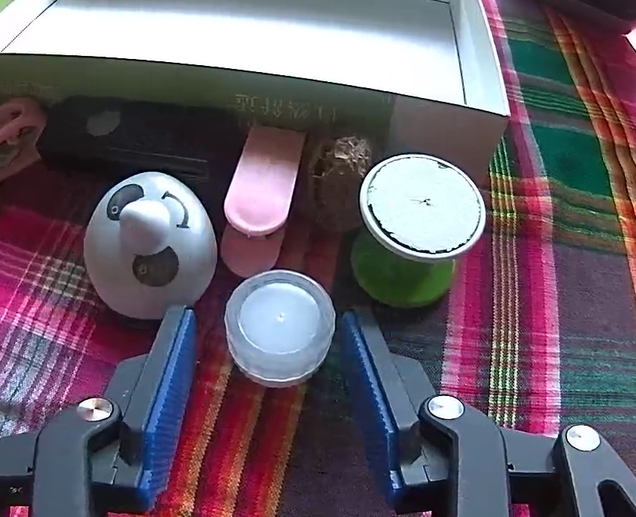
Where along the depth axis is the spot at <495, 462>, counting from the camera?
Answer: 7.0 cm
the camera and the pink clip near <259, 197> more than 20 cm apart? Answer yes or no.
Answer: no
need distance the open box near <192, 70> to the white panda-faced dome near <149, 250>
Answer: 6.0 cm
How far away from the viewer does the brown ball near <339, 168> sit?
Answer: 13.0 cm
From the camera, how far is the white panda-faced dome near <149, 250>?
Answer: 11.9 cm
